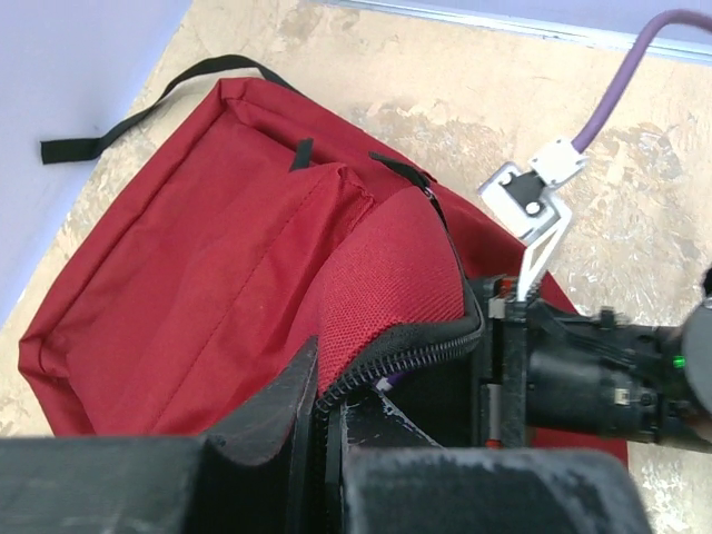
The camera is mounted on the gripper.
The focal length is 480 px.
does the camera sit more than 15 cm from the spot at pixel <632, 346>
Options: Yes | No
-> Yes
